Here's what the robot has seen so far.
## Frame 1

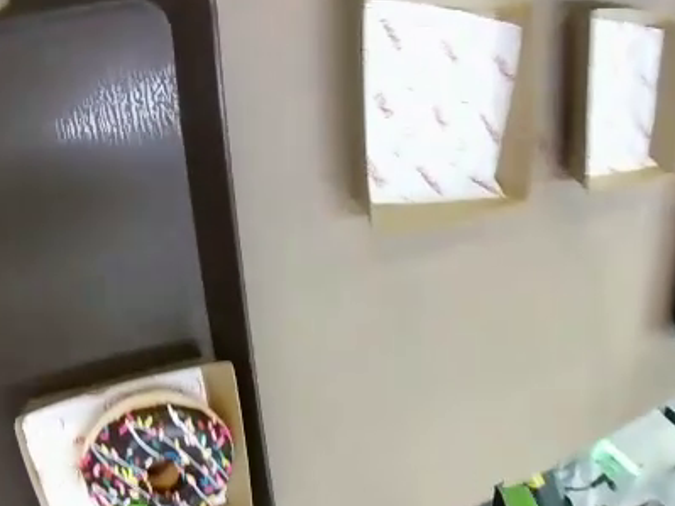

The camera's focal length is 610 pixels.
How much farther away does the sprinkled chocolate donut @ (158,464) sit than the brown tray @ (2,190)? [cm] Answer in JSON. {"result_cm": 5.7}
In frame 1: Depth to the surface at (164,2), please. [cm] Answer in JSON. {"result_cm": 29.3}
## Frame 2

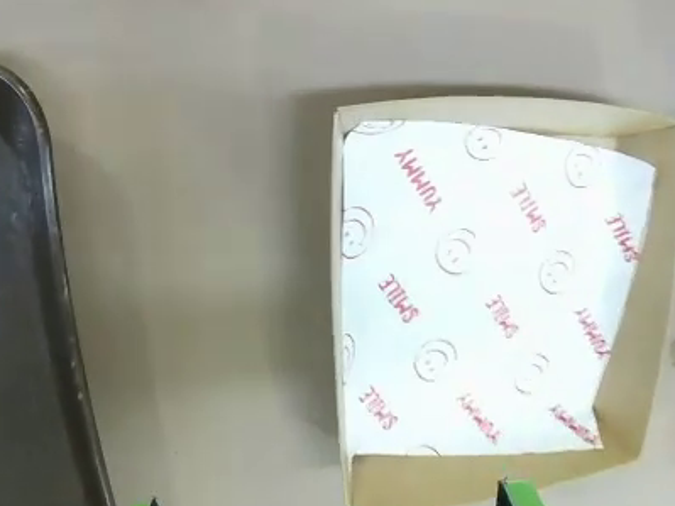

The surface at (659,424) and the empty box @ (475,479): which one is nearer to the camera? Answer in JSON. {"result": "empty box @ (475,479)"}
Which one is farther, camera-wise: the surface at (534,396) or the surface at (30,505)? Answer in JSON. {"result": "surface at (534,396)"}
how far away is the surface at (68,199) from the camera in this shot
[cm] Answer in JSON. {"result_cm": 19.2}
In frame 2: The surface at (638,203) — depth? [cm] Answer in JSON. {"result_cm": 22.4}
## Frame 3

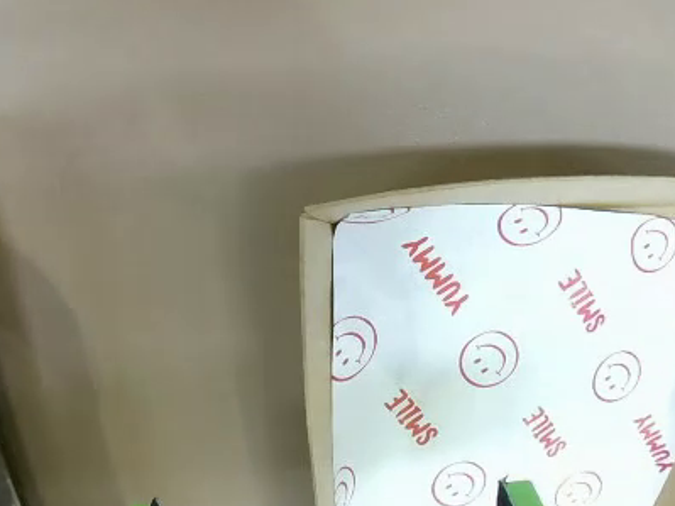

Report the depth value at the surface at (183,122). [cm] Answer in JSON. {"result_cm": 14.8}
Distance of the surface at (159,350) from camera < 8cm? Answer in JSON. {"result": false}
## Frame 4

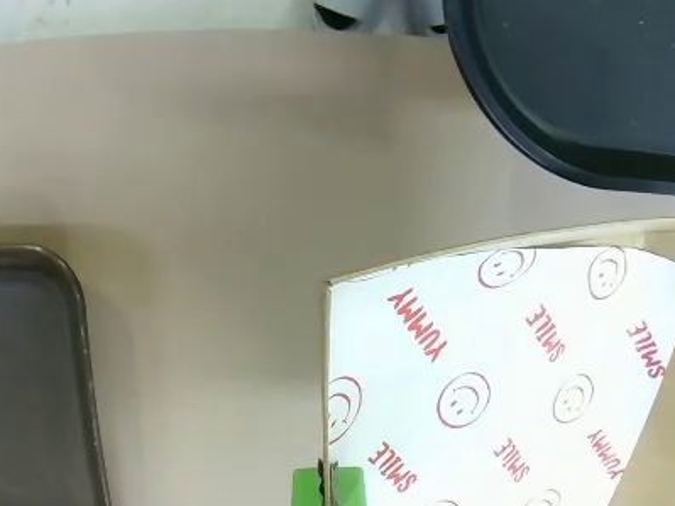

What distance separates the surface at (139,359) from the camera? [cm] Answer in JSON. {"result_cm": 32.2}
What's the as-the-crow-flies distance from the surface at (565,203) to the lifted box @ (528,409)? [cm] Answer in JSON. {"result_cm": 21.3}
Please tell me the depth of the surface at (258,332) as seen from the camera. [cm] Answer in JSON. {"result_cm": 32.6}
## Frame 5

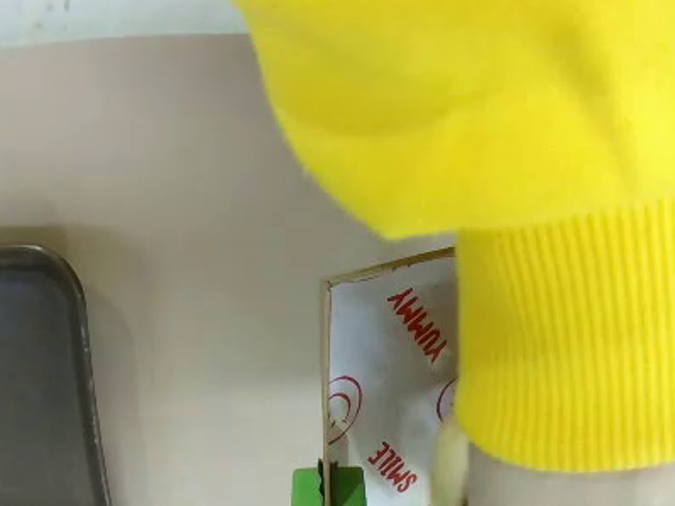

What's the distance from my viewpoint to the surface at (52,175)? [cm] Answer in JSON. {"result_cm": 30.1}
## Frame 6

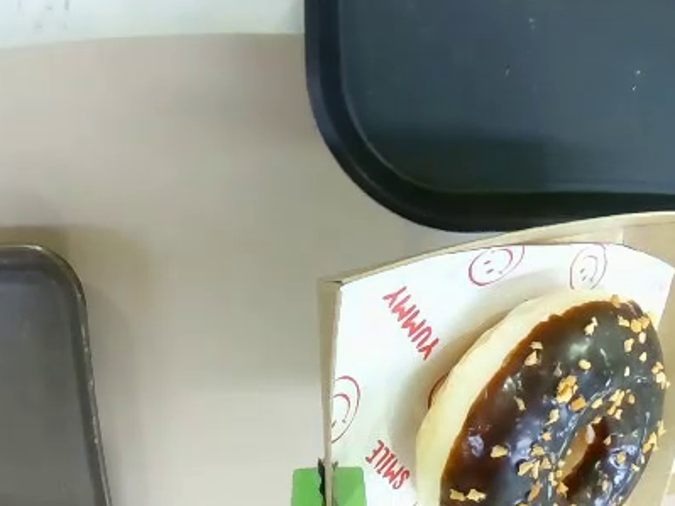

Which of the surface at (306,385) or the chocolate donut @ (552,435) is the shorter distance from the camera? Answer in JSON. {"result": "chocolate donut @ (552,435)"}
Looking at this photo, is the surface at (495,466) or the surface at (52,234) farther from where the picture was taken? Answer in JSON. {"result": "surface at (52,234)"}
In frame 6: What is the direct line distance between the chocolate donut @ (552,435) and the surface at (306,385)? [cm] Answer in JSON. {"result_cm": 21.5}
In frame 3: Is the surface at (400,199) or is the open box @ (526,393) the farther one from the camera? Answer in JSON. {"result": "open box @ (526,393)"}
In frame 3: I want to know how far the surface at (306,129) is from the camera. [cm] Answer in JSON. {"result_cm": 15.2}
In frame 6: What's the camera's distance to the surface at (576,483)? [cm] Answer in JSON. {"result_cm": 15.4}
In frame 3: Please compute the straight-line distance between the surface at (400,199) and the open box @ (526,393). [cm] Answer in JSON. {"result_cm": 7.9}
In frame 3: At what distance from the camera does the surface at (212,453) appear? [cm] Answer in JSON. {"result_cm": 17.1}
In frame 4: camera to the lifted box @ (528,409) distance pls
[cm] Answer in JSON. {"result_cm": 14.5}
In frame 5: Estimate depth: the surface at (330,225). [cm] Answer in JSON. {"result_cm": 32.4}
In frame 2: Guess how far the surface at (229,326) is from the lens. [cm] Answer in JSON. {"result_cm": 21.2}
